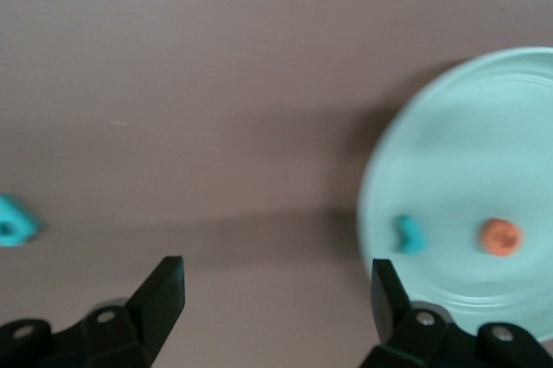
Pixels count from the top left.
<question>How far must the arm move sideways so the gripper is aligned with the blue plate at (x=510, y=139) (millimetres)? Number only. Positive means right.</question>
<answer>145</answer>
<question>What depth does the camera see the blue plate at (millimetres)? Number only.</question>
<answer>247</answer>
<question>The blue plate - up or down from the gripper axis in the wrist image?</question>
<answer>up</answer>
